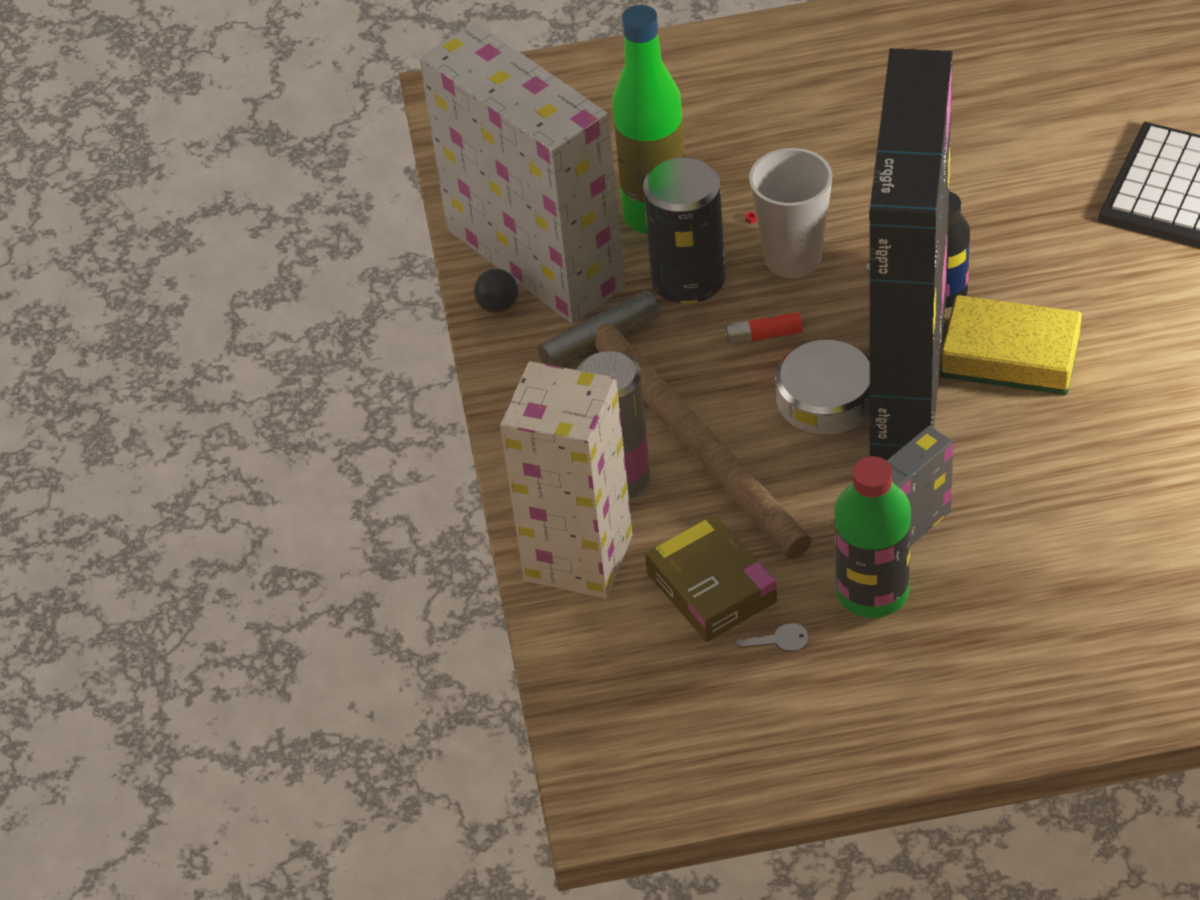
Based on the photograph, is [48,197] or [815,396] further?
[48,197]

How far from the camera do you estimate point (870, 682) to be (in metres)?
2.158

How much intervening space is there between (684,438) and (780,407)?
0.292 ft

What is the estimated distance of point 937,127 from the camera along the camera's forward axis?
2133mm

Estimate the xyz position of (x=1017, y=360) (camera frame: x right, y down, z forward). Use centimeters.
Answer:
(35.1, -7.5, 232.4)

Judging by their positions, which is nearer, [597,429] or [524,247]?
[597,429]

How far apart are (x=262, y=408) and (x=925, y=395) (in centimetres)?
129.8

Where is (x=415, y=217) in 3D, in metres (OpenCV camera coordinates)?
(-0.236, -0.298, 3.536)

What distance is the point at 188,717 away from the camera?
9.984ft

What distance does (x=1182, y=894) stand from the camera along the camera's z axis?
9.200 feet

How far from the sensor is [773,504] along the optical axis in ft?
7.386

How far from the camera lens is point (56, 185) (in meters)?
3.626

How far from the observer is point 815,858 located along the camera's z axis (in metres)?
2.864

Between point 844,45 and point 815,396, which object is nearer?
point 815,396

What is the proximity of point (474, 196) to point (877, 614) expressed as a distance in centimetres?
54.4

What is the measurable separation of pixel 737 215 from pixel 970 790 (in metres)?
0.651

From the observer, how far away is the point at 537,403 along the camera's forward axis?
2115 mm

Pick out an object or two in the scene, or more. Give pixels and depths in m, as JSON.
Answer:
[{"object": "cup", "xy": [791, 209], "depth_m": 2.374}]
